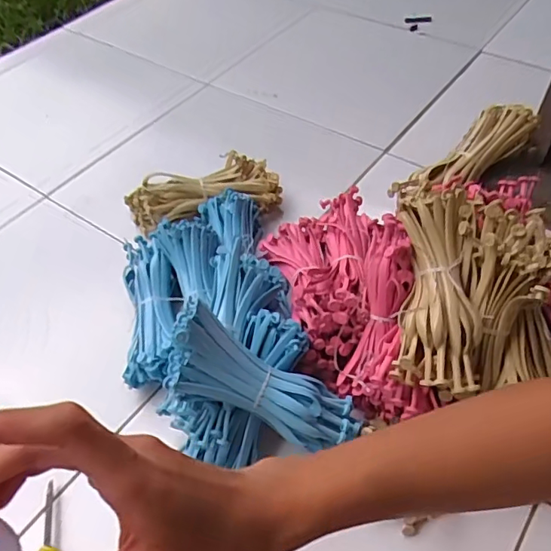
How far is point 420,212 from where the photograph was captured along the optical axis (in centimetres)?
52.9

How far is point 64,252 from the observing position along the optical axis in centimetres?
77.8

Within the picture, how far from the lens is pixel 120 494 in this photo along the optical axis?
7.90 inches

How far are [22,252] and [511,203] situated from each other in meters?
0.658

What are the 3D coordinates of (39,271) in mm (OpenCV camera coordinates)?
(-349, -6, 782)

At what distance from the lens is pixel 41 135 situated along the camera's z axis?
1.416m

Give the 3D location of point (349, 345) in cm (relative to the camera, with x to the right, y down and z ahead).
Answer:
(8.1, 7.6, 57.6)

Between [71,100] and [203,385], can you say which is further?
[71,100]

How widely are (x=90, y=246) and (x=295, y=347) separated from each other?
0.396 m

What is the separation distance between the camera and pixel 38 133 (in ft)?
4.634

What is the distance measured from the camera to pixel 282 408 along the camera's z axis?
0.506 m

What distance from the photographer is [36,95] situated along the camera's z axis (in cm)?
131.5

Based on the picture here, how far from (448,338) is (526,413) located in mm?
199

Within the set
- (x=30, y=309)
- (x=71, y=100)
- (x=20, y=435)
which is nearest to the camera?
(x=20, y=435)

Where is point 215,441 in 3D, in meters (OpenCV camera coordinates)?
(-0.059, 0.162, 0.517)

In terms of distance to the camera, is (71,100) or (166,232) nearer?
(166,232)

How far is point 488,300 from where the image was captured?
0.495 m

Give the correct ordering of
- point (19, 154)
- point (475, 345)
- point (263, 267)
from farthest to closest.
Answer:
point (19, 154), point (263, 267), point (475, 345)

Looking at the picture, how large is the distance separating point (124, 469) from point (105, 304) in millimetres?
663

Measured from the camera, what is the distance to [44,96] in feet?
4.315

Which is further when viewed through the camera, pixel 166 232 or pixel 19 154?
pixel 19 154

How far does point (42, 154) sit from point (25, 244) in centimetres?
81.6

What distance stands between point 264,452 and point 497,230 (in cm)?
31.8
